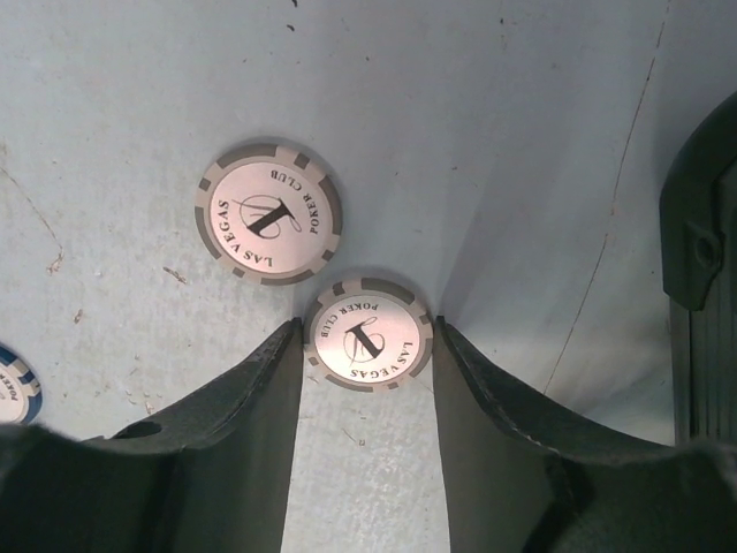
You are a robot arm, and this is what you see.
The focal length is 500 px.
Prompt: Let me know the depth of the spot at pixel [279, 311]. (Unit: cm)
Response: 15 cm

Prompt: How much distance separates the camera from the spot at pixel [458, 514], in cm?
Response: 10 cm

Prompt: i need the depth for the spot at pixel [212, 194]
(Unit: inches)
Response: 5 in

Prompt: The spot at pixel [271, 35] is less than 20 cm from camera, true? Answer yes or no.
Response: yes

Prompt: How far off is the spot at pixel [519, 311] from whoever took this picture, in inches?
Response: 6 in

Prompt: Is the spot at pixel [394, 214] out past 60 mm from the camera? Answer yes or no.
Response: yes

